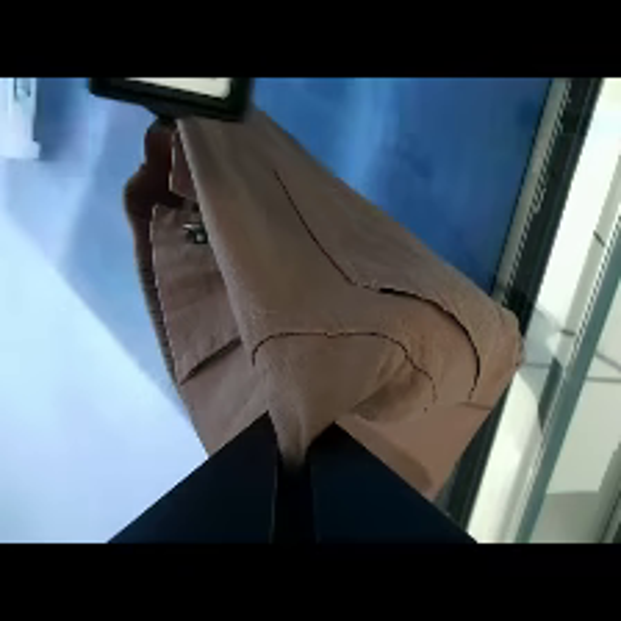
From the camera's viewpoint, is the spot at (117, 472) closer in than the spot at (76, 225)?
No

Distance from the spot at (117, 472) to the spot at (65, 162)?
0.249m

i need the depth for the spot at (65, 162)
0.455m

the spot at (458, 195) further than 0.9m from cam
No

